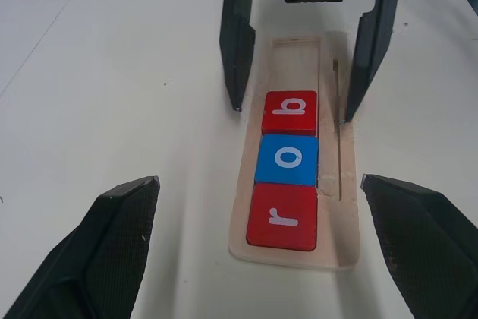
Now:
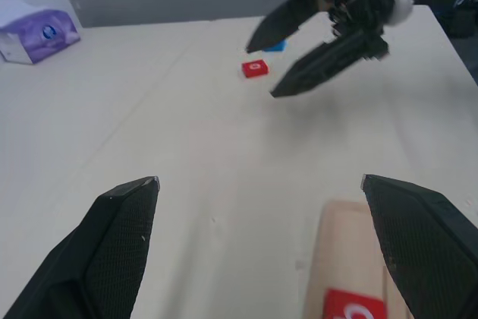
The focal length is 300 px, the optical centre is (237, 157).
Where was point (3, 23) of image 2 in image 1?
out of view
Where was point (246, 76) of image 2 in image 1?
out of view
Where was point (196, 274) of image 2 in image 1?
[147, 109]
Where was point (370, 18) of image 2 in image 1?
out of view
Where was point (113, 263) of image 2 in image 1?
on the gripper
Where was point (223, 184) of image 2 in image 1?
[164, 39]
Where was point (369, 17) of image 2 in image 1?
out of view
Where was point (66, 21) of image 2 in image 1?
out of view
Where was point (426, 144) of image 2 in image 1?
out of view
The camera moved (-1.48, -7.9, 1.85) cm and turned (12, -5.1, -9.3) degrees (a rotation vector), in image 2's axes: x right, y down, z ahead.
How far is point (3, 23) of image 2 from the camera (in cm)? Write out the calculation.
Match in image 1: out of view, so can't triangulate
Depth by eye ~ 55.1 cm
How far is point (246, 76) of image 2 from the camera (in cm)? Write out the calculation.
Match in image 1: out of view, so can't triangulate
Depth by eye ~ 41.0 cm
